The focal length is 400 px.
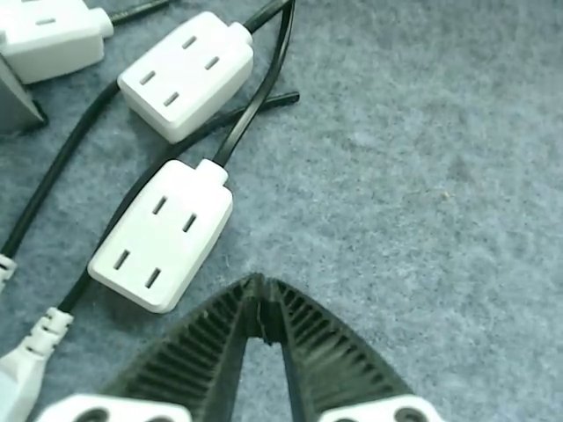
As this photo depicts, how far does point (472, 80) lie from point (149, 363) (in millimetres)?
194

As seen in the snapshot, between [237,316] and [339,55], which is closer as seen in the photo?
[237,316]

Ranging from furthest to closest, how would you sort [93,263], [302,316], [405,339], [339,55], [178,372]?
[339,55]
[405,339]
[93,263]
[302,316]
[178,372]

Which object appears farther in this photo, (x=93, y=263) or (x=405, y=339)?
(x=405, y=339)

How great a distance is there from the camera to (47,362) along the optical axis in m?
0.134

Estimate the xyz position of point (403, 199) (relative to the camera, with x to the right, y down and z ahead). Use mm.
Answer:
(49, -5, 174)

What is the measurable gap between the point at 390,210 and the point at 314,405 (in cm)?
10.9

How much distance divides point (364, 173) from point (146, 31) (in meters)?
0.115

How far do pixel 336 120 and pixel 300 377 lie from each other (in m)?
0.124

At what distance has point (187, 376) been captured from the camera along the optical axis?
8.5 centimetres

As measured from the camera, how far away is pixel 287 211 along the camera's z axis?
0.164 meters

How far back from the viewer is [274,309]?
0.369ft

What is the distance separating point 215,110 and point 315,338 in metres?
0.104

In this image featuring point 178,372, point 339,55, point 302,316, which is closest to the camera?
point 178,372

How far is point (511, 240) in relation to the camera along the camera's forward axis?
17.8 cm

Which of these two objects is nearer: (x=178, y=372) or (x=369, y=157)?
(x=178, y=372)

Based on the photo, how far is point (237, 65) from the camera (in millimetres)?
156

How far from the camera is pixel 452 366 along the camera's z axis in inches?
6.26

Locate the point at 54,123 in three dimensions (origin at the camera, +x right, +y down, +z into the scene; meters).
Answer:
(-0.093, -0.035, 0.157)

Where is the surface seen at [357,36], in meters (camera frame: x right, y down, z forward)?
(0.032, -0.086, 0.195)

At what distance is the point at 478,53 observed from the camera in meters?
0.206

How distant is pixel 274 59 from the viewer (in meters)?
0.179

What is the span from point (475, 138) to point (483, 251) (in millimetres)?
55
